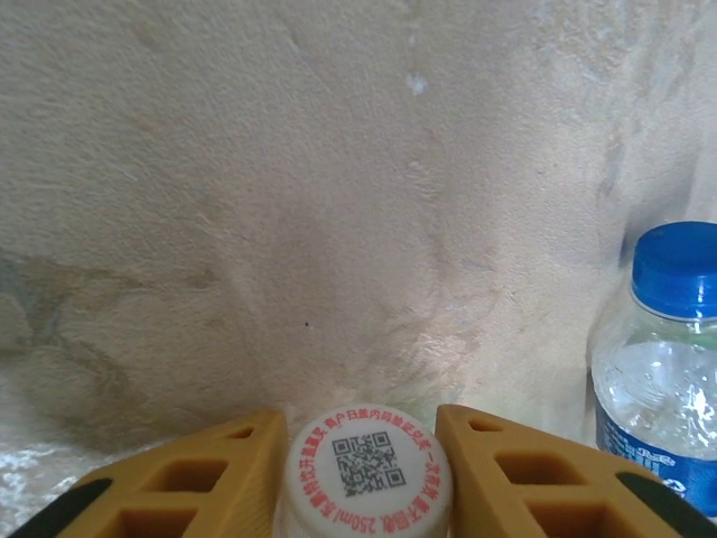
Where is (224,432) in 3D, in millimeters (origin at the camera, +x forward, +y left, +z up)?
(80, 24, -30)

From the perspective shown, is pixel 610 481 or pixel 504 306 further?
pixel 504 306

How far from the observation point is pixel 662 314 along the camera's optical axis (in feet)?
0.46

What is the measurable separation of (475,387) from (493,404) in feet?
0.06

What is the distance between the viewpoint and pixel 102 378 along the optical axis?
75mm

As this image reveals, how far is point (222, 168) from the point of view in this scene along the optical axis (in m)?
0.07

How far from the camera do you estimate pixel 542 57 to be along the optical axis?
9.2 cm

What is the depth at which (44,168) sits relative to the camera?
5.6cm

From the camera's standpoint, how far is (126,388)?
78 mm

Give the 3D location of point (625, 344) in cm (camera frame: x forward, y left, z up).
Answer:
(15.8, -9.9, -2.9)

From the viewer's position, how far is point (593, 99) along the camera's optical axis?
107 millimetres

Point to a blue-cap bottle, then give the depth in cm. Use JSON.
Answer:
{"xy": [662, 370], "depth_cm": 15.0}

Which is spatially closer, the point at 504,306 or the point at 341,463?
the point at 341,463

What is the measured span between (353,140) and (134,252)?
4.1 cm

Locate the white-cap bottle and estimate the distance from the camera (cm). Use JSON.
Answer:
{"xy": [368, 471], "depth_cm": 7.1}

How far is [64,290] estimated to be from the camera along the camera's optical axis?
6.5 cm

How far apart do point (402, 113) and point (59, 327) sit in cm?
6.8

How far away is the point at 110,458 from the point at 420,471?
59mm

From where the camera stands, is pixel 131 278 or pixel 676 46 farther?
pixel 676 46
